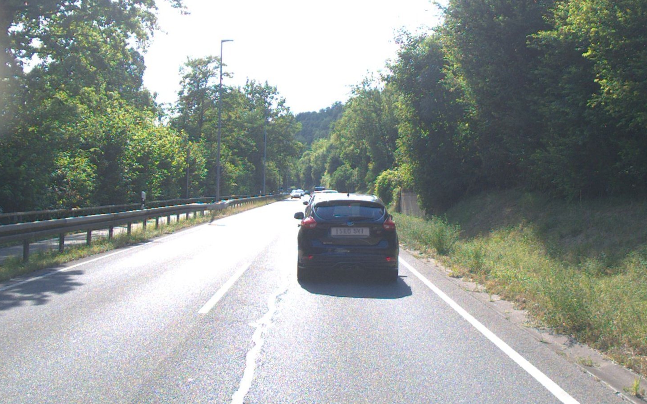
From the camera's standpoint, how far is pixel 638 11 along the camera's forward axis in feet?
41.0

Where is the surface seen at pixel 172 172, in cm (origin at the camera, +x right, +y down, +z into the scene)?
(-900, -167, 4318)

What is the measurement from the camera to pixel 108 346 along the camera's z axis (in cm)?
717

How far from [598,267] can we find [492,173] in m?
17.0

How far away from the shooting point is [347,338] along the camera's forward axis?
745 cm

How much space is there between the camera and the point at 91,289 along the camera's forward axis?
11.1 meters

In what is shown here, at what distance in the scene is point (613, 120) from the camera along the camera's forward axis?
14.7m

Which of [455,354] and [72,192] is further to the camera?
[72,192]

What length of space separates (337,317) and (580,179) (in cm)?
1090

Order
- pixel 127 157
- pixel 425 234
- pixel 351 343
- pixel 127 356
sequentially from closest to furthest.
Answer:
1. pixel 127 356
2. pixel 351 343
3. pixel 425 234
4. pixel 127 157

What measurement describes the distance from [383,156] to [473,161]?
3802 cm

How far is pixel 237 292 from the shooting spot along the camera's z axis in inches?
429

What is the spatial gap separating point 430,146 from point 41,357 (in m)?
23.6

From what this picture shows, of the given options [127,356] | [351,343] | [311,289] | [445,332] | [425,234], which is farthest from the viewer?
[425,234]

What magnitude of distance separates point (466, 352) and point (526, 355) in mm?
562

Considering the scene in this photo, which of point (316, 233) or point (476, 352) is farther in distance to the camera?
point (316, 233)

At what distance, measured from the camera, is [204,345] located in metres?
7.18

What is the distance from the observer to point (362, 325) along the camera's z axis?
8.22 m

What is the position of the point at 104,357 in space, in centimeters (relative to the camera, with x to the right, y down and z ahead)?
(-201, 136, 672)

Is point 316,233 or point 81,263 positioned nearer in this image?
point 316,233

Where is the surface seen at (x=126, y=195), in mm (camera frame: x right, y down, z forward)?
(-8927, -306, 32954)

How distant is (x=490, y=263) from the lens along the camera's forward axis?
13.9 meters

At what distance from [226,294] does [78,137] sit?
18.6 meters
